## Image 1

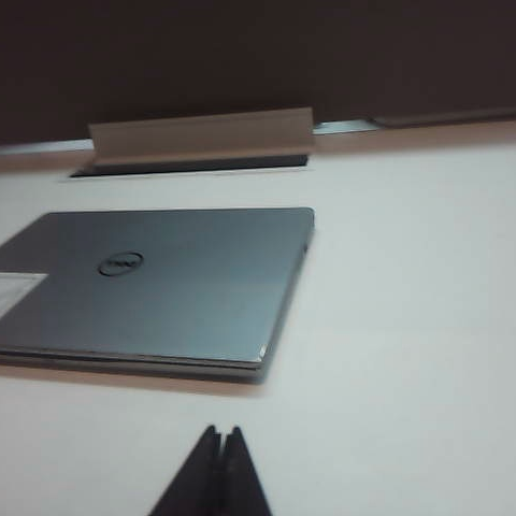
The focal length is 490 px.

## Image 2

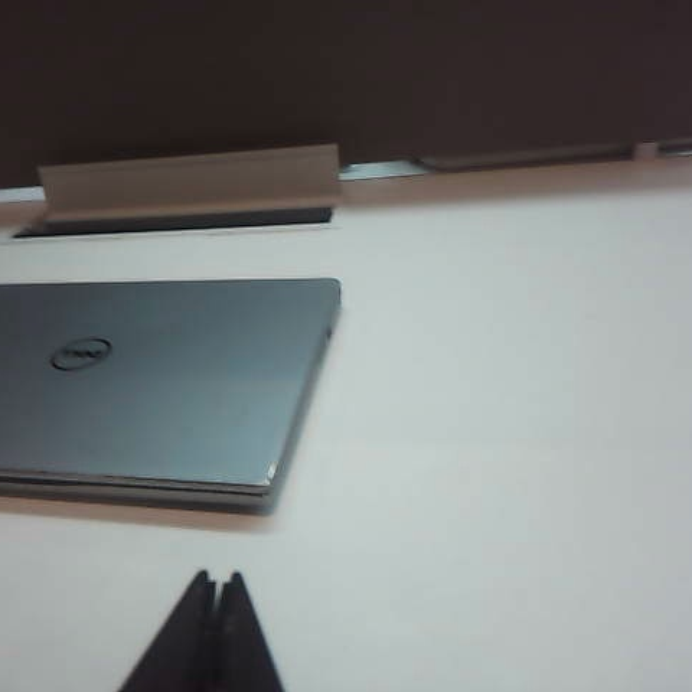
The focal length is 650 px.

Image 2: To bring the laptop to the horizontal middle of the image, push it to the right.
